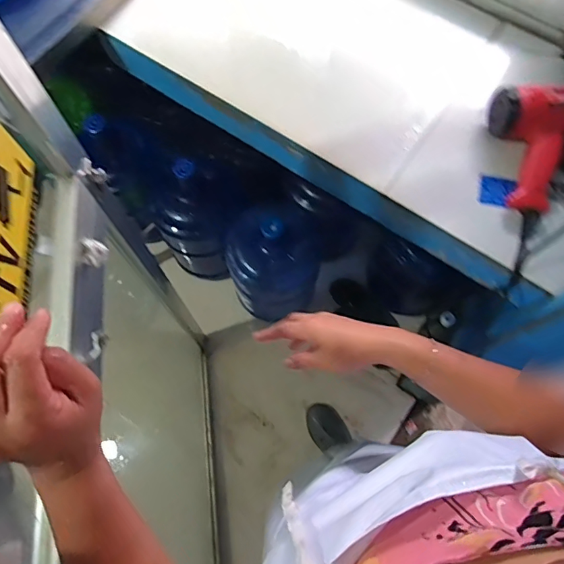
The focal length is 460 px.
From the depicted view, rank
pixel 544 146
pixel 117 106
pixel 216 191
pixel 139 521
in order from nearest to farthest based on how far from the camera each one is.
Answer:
pixel 139 521 < pixel 544 146 < pixel 216 191 < pixel 117 106

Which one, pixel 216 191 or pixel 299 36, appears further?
pixel 216 191

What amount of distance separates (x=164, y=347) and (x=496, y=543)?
1.28 metres

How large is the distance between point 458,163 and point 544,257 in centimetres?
18.9

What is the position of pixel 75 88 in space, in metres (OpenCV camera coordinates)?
(-0.619, -0.581, 1.371)

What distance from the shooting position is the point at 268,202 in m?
1.27

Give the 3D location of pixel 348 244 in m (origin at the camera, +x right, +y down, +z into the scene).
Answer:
(0.198, -0.112, 1.364)

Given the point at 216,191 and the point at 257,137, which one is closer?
the point at 257,137

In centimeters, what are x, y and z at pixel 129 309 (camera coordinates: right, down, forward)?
(-45.4, 8.4, 136.6)

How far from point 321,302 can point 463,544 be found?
4.171 ft

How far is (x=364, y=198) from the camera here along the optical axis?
0.74 metres

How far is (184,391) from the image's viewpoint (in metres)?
1.45

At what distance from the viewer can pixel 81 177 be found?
0.56 m

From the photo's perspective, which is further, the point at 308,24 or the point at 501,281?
the point at 308,24

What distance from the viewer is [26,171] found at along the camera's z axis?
42.7 cm

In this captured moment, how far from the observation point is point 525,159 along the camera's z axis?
69.6 cm

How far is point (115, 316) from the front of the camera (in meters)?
1.35

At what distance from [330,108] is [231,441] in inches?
38.71

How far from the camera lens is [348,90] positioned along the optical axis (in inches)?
40.78

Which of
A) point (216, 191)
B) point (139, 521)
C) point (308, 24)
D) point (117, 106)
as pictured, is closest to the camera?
point (139, 521)

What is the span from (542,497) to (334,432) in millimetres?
1128

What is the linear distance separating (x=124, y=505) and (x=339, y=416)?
45.11 inches

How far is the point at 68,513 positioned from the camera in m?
0.32
